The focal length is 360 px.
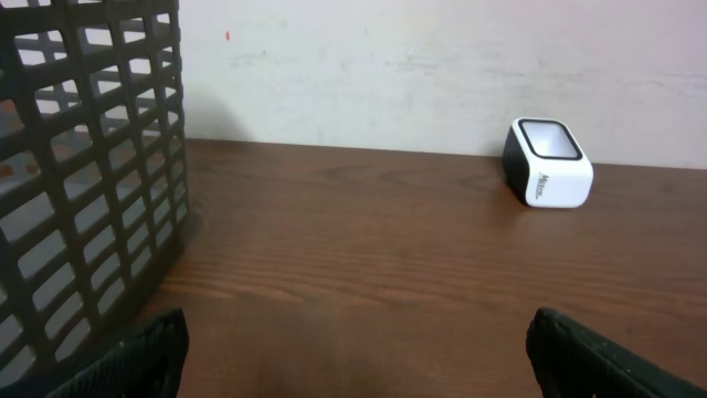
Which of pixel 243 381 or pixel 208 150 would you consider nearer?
pixel 243 381

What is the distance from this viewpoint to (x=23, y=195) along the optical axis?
16.4 centimetres

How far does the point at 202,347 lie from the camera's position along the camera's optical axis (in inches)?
10.96

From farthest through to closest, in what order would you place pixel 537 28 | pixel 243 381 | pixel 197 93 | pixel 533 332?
pixel 197 93 > pixel 537 28 > pixel 243 381 > pixel 533 332

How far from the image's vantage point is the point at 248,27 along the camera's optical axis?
1.758 feet

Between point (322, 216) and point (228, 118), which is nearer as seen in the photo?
point (322, 216)

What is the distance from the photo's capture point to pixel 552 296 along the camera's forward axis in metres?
0.35

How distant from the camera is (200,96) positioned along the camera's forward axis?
0.59m

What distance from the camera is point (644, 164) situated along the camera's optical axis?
0.64 m

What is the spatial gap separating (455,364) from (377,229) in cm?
18.3

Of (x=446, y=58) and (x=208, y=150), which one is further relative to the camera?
(x=208, y=150)

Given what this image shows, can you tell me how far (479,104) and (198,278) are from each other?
1.603 ft

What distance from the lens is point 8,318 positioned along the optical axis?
17.6 cm

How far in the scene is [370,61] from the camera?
55.6 centimetres

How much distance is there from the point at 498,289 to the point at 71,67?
0.37m

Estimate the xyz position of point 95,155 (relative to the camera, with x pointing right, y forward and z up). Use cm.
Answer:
(-15.4, 20.9, 2.6)

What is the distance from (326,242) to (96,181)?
0.739 ft

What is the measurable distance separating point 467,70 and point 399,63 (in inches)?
4.26

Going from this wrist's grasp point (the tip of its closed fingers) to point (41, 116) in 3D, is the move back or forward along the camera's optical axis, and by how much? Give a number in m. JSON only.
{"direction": "forward", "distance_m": 0.074}

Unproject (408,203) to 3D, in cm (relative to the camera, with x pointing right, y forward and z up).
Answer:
(6.9, 48.0, -0.5)

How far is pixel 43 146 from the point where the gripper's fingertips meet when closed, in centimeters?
18.0

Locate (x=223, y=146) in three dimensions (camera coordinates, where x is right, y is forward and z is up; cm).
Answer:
(-22.6, 60.7, 9.1)

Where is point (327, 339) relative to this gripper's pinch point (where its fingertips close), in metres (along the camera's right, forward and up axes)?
(-0.023, 0.195, -0.080)

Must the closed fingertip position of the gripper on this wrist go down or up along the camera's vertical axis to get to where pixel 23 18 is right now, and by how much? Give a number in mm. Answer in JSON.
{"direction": "up", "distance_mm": 113}

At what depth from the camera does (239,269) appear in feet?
1.17

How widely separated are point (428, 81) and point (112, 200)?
0.47 meters

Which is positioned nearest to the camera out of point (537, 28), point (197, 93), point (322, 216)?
point (322, 216)
